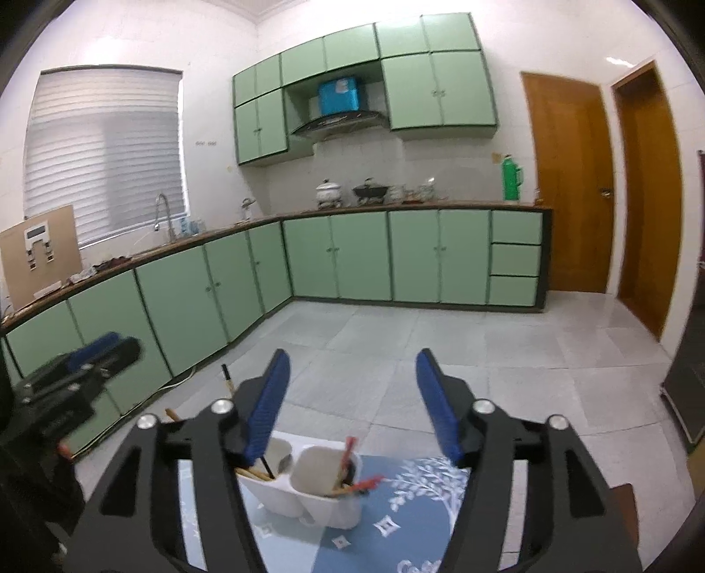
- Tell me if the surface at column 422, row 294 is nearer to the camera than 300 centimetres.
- Yes.
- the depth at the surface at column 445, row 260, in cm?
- 182.8 centimetres.
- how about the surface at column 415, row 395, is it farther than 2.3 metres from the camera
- No.
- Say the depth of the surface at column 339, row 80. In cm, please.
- 180.3 centimetres.
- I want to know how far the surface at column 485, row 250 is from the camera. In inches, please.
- 66.5 inches.
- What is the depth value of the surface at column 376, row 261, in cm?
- 203.5 centimetres.
